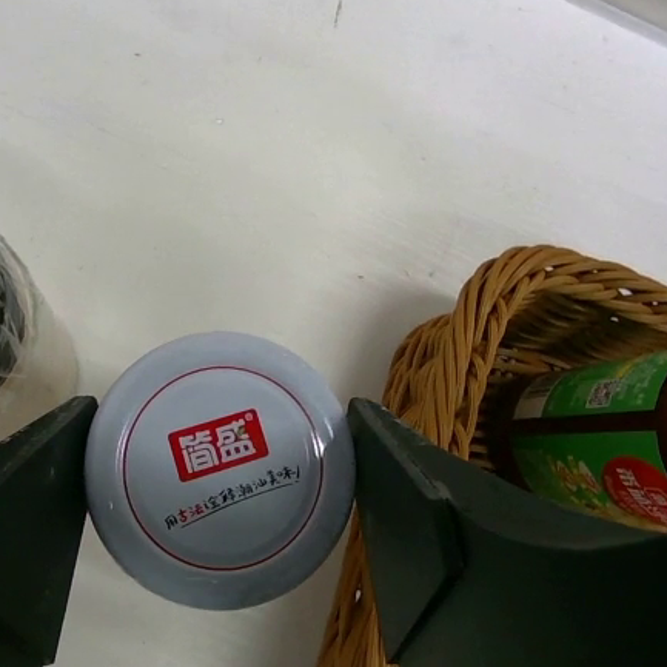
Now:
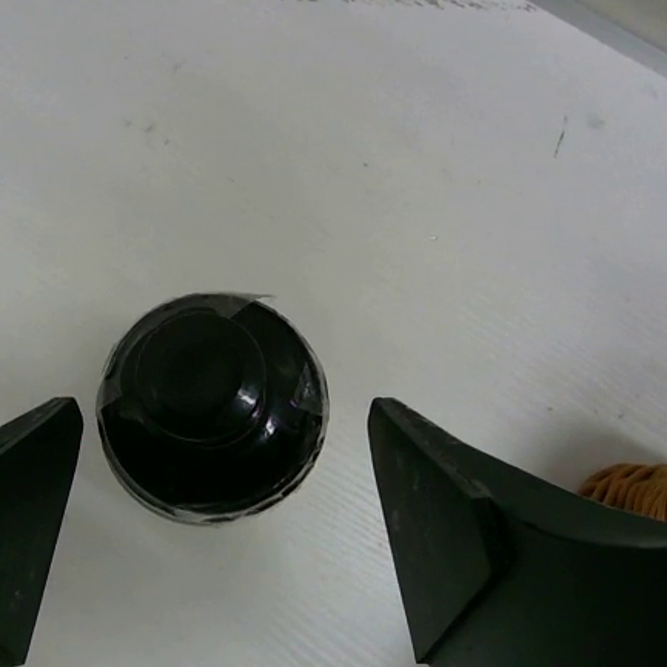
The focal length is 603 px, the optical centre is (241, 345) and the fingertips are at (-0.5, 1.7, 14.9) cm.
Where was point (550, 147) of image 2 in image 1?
[329, 17]
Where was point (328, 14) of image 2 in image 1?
out of view
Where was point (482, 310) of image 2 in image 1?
[281, 188]
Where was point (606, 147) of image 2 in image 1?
[384, 12]
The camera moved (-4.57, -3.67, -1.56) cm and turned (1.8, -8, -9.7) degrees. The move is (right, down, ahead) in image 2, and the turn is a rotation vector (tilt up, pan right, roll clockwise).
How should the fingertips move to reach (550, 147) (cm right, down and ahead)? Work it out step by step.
In image 1: (329, 17)
Lens distortion: small
Without the rotation = (329, 17) rotated by (-1.8, 8, 9.7) degrees = (469, 56)
Shift in y = 56 - 147 = -91 px
Pixels from centre = 56 - 345 = -289 px
Depth = (focal length * move down - pixels from centre * move ahead) / shift = (603 * (-3.67) - (-289) * (-1.56)) / (-91) = (-2213.01 - 450.84) / (-91) = -2663.85 / (-91) = 29.3 cm
Right of the camera ~ 15.3 cm
Down from the camera ~ -9.7 cm
Offset = (right, down, depth) - fingertips = (15.3, -9.7, 29.3) - (-0.5, 1.7, 14.9) = (15.8, -11.4, 14.4) cm
Is that point where the fingertips would close? no
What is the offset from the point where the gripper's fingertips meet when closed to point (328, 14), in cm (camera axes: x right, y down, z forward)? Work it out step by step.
In image 1: out of view, so can't triangulate
Depth by eye ~ 30.5 cm
Right of the camera ~ 4.5 cm
Down from the camera ~ -16.9 cm
Offset = (right, down, depth) - fingertips = (4.5, -16.9, 30.5) - (-0.5, 1.7, 14.9) = (5.0, -18.6, 15.6) cm
Is that point where the fingertips would close? no
